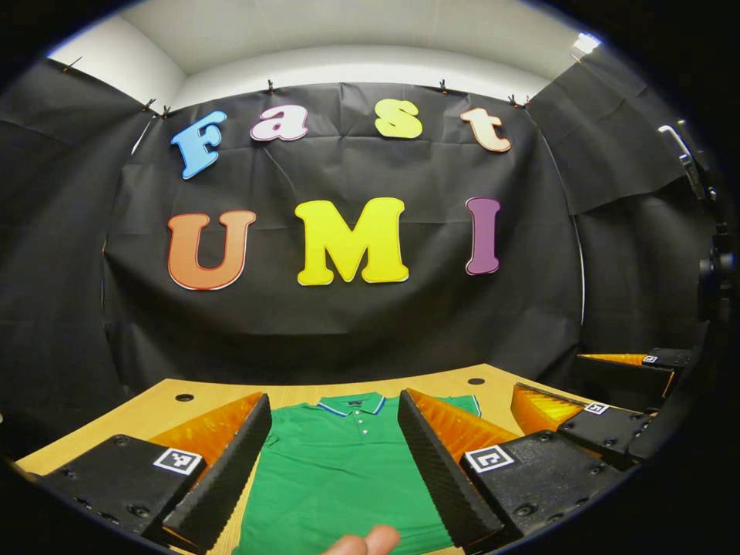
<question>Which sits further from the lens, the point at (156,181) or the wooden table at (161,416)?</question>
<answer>point at (156,181)</answer>
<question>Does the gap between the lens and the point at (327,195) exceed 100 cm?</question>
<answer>No.</answer>
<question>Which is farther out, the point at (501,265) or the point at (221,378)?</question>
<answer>point at (501,265)</answer>
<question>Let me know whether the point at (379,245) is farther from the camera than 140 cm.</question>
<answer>No.</answer>
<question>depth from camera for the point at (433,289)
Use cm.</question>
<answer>66.6</answer>
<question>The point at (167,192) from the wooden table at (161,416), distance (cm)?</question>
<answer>71.7</answer>
